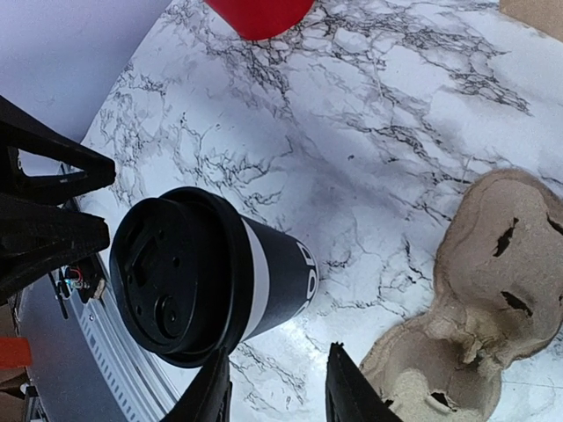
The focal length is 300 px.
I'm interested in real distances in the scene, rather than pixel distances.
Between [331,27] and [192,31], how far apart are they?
219 mm

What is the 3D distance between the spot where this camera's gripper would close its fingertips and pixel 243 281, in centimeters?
3.4

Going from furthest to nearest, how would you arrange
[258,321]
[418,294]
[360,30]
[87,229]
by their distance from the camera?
[360,30] > [418,294] > [258,321] > [87,229]

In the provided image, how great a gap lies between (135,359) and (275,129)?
297 millimetres

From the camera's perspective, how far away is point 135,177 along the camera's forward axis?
1.168ft

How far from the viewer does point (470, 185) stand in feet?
0.570

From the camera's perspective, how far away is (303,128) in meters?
0.247

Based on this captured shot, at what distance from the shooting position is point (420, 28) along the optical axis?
8.21 inches

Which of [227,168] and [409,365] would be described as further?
[227,168]

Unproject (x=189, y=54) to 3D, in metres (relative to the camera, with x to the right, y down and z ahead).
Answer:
(-0.112, -0.202, 0.355)

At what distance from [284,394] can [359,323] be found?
85 millimetres

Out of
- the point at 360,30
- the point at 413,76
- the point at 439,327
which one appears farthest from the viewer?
the point at 360,30

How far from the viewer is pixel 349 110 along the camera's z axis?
0.229 metres

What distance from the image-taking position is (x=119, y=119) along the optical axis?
16.38 inches

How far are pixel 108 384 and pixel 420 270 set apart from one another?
404 millimetres

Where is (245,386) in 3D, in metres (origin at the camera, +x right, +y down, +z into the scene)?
(-0.024, 0.150, 0.226)

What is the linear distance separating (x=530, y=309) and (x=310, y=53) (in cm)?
26.5

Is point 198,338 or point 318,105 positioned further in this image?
point 318,105

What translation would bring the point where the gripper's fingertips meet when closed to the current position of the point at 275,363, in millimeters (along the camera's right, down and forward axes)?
(0, 70, 124)

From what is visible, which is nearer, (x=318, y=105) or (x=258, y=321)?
(x=258, y=321)

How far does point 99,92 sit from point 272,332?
1.712 ft

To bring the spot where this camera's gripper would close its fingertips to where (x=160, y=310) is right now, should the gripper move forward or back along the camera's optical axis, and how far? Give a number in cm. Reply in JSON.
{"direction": "forward", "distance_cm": 2.8}

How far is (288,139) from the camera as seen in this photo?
25.3 centimetres

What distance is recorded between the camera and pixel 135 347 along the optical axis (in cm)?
30.4

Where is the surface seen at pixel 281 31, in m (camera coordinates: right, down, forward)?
(0.008, -0.185, 0.280)

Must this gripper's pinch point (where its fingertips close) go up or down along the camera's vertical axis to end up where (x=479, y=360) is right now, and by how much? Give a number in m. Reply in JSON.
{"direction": "down", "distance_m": 0.040}

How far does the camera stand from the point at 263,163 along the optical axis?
26.0cm
